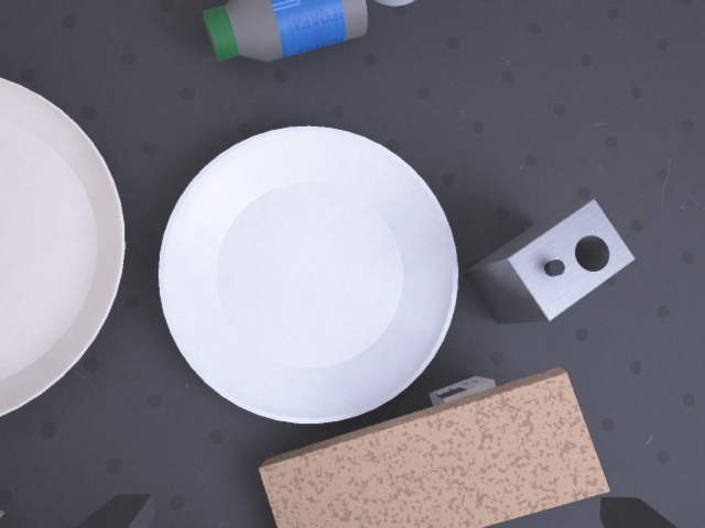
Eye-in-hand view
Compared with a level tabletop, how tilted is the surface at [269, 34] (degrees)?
47°
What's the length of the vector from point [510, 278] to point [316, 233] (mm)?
124 millimetres
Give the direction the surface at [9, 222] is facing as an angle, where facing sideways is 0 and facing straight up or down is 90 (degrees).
90°
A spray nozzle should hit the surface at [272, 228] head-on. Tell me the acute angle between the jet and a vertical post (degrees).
0°
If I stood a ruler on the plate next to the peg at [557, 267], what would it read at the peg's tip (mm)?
6 millimetres
